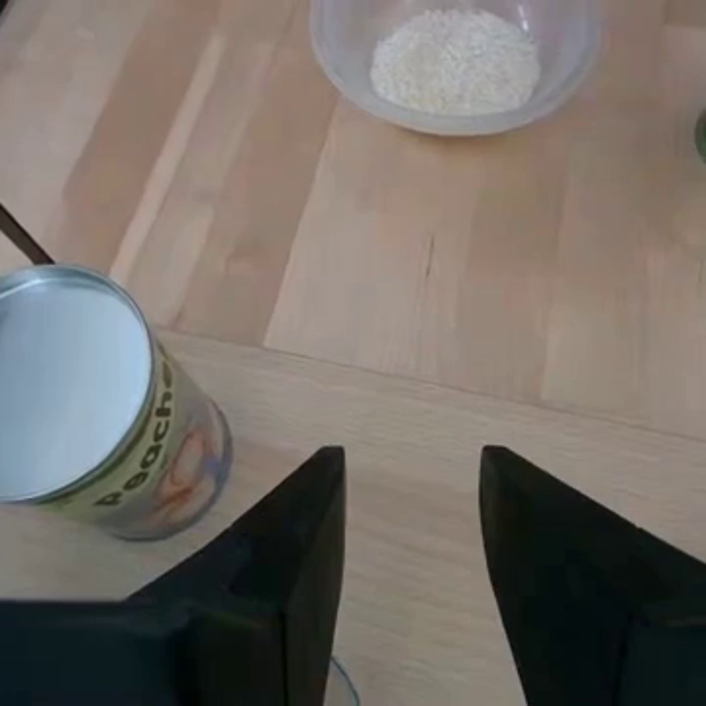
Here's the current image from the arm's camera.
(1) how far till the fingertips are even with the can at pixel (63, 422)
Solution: 2.3 in
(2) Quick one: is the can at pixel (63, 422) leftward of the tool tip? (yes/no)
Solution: yes
